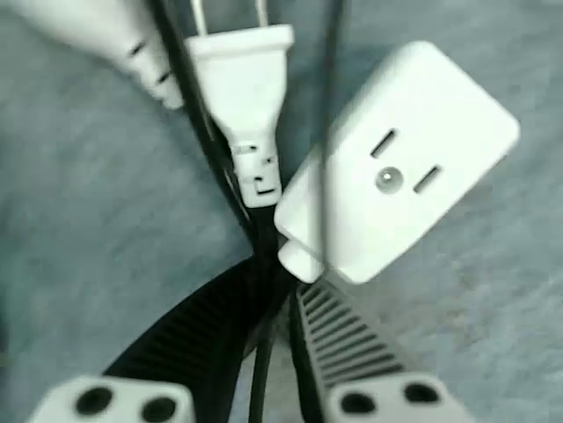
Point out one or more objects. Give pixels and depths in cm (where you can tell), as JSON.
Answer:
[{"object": "white outlet socket", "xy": [405, 195], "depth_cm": 9.6}, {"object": "white two-prong plug", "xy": [240, 79]}]

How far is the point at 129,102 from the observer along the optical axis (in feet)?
0.288

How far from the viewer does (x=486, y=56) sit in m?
0.083

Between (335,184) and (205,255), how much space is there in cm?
4.0

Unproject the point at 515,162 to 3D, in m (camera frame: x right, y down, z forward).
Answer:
(0.056, -0.012, 0.096)

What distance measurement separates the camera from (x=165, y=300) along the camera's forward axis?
0.113 meters

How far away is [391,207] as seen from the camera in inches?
3.84

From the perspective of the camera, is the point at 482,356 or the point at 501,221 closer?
the point at 501,221

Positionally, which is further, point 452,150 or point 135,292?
point 135,292

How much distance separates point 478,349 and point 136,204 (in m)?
0.115

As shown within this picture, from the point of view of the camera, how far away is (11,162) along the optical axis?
0.299ft

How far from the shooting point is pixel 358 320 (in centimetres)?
9.8

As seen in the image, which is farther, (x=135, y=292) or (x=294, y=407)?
(x=294, y=407)

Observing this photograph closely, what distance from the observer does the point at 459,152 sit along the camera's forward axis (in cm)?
9.1

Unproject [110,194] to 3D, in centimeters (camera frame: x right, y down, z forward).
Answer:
(-4.1, -0.4, 9.6)

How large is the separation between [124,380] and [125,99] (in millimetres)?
58

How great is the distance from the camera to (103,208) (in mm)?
97

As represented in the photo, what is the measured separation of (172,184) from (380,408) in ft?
0.214
